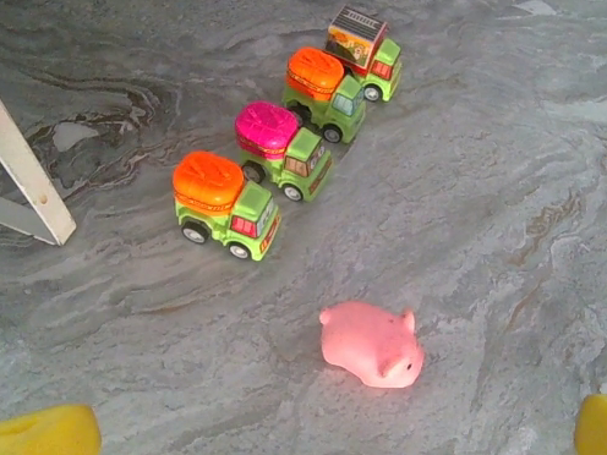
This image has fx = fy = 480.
Operator: Estimate the true distance between the point at <289, 54> and the point at <329, 208>. Measure in cm.
Robot: That's roughly 12.0 cm.
Operator: how much deeper in the frame is the point at <289, 54> than the point at <130, 357>
Measure in cm.
Robot: The gap is 11.2 cm.
Operator: What's the z-distance of the point at <81, 180> from the camera in cm?
Robot: It's roughly 24.5 cm from the lens.
Operator: Distance from camera to the point at <513, 336>: does it exceed 50 cm? Reply YES or NO.
Robot: NO.
